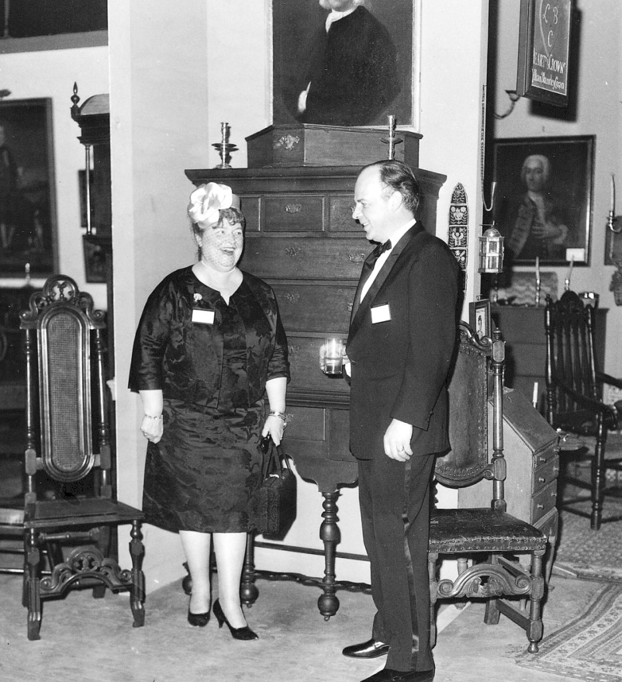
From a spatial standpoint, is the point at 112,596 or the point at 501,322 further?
the point at 501,322

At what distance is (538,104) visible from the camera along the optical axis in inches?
312

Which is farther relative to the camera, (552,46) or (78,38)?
(78,38)

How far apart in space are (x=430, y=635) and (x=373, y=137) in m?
2.13

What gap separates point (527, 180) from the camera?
803cm

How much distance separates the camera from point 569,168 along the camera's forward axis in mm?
7875

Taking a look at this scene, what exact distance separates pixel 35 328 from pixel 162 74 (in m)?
1.30

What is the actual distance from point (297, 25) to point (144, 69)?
2.55ft

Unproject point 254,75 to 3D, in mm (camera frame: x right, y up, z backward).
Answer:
(-275, 1297, -4426)

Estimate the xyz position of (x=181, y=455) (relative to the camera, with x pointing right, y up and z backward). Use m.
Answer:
(-0.53, -0.46, -3.68)

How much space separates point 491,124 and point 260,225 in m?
4.30

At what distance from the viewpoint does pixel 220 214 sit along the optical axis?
3664 millimetres

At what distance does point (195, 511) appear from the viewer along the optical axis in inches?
145

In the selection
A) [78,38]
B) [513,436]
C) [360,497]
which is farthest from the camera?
[78,38]

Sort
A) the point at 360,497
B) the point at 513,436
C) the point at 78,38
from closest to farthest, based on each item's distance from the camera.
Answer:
the point at 360,497 → the point at 513,436 → the point at 78,38

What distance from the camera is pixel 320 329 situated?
3943 mm

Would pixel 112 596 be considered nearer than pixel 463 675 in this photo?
No

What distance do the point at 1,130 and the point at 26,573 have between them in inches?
197

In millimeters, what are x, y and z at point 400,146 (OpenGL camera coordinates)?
(401, 872, -4051)

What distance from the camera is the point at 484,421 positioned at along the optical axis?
390 centimetres

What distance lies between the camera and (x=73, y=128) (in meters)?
7.52

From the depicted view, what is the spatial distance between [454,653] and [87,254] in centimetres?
508

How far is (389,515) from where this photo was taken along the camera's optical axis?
125 inches
